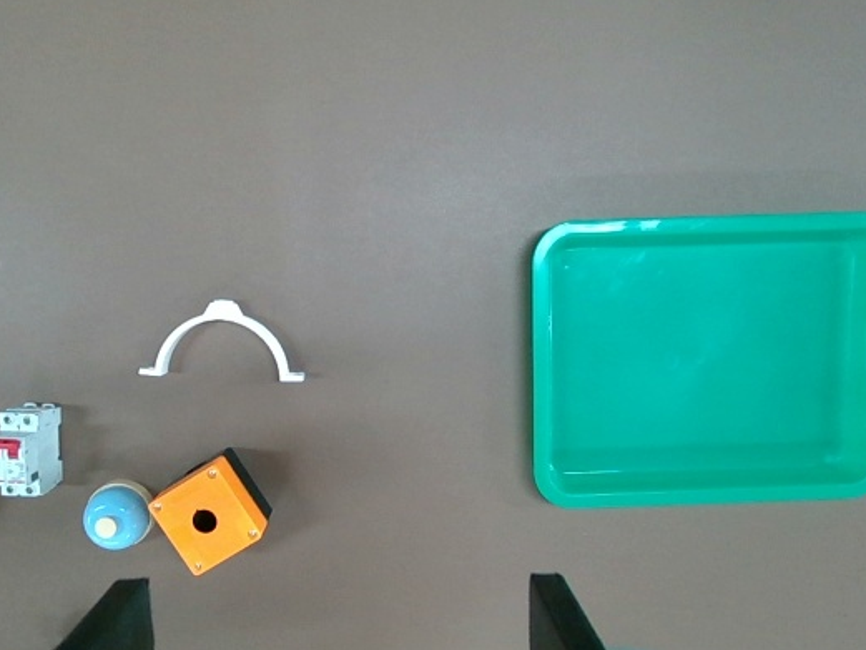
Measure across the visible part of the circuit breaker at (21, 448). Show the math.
True size ≈ 7.9 cm
Edges: (20, 406), (23, 496)
Size in the image = √((23 - 20)² + (496 - 406)²) = 90 px
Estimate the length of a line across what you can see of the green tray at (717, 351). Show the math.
True size ≈ 26.5 cm
Edges: (713, 216), (722, 500)
Size in the image = √((722 - 713)² + (500 - 216)²) = 284 px
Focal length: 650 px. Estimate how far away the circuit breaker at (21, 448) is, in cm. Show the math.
Depth = focal length × true size / size in the image = 650 × 7.9 / 90 = 57.1 cm
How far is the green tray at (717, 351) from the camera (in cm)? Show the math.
Depth = focal length × true size / size in the image = 650 × 26.5 / 284 = 60.7 cm
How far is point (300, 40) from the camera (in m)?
0.575
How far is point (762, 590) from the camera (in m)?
0.637
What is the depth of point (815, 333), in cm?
60.3
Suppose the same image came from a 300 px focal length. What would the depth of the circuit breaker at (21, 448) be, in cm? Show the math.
Depth = focal length × true size / size in the image = 300 × 7.9 / 90 = 26.3 cm
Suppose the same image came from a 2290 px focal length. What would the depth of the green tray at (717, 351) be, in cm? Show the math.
Depth = focal length × true size / size in the image = 2290 × 26.5 / 284 = 213.7 cm
